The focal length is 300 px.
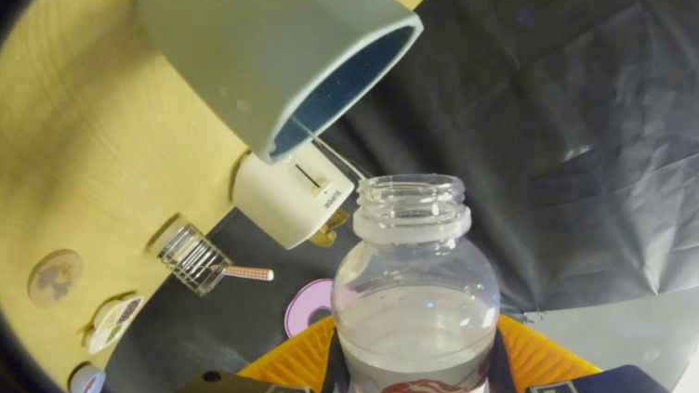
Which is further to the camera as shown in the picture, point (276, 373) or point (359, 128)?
point (359, 128)

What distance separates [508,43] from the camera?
22.87 inches

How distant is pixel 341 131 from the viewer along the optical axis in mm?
1097

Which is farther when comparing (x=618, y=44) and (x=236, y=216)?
(x=236, y=216)

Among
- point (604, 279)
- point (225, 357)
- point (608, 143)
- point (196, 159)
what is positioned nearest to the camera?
point (196, 159)

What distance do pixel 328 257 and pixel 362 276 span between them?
936 millimetres

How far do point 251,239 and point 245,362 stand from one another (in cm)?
43.5

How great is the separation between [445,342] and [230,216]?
93.6cm

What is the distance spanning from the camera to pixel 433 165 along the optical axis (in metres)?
0.983

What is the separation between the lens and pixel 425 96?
0.824 metres

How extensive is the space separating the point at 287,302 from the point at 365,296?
0.868 m

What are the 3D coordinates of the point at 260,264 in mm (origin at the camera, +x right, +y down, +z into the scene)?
(-282, 235, 900)

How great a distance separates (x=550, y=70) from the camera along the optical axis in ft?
1.845

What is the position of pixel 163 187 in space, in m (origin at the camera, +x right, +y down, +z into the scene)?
(-0.226, -0.011, 0.315)

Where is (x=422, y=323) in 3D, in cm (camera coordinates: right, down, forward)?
(2.2, 4.8, 8.9)

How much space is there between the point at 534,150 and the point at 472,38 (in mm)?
402

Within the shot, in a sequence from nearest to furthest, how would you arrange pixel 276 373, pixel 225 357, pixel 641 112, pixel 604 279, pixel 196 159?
pixel 276 373 → pixel 196 159 → pixel 641 112 → pixel 225 357 → pixel 604 279

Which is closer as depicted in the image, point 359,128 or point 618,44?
point 618,44

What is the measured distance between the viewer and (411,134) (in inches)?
37.18

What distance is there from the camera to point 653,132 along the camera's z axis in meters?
0.466

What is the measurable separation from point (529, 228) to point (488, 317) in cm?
102.8

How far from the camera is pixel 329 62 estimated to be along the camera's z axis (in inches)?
2.99

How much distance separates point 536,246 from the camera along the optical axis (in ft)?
3.190
